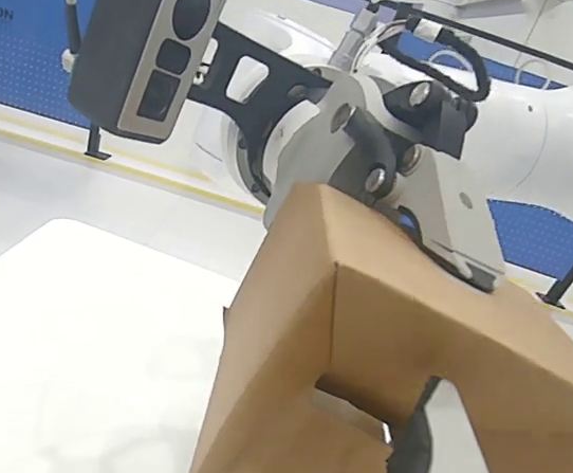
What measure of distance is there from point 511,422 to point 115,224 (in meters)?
2.345

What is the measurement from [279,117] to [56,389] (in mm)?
267

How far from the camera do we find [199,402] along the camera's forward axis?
43.1 centimetres

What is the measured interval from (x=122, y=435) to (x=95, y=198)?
92.76 inches

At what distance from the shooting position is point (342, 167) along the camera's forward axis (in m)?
0.205

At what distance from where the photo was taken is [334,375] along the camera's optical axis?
0.118m

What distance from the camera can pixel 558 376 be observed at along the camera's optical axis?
0.117 metres

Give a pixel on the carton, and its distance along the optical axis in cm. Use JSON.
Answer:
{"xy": [416, 339], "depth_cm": 11.5}

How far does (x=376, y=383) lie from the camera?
0.119m

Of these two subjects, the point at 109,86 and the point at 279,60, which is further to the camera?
the point at 279,60

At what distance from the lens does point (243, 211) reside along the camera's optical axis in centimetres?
313.0

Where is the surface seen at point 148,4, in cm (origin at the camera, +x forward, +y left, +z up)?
(17.9, 4.5, 7.6)

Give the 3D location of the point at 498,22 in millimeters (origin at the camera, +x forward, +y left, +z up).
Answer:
(6288, -2126, 2144)

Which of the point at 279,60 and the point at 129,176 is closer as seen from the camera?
the point at 279,60

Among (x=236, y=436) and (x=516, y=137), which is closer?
(x=236, y=436)

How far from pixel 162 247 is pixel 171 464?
1961mm

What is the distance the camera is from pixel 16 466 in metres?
0.286

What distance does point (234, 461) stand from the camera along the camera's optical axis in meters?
0.125
